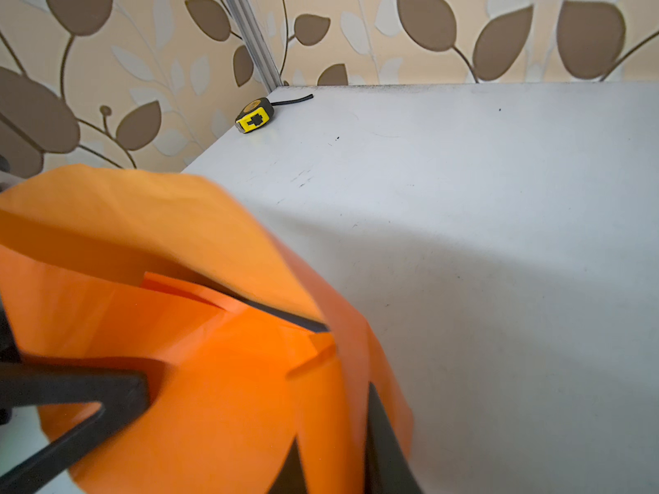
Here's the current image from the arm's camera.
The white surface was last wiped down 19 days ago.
Quick one: depth of the point at pixel (204, 385)? -> Around 5.3 inches
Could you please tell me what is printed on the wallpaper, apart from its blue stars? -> The wallpaper has no blue stars; it shows leaves on curving stems.
Give the horizontal offset in the image from the fingertips to the point at pixel (204, 385). -> 2.6 inches left
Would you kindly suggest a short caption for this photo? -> Gripper beside crumpled material on a tabletop
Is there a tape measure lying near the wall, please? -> Yes, there is a tape measure near the wall at the back.
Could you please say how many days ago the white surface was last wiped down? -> 19 days ago
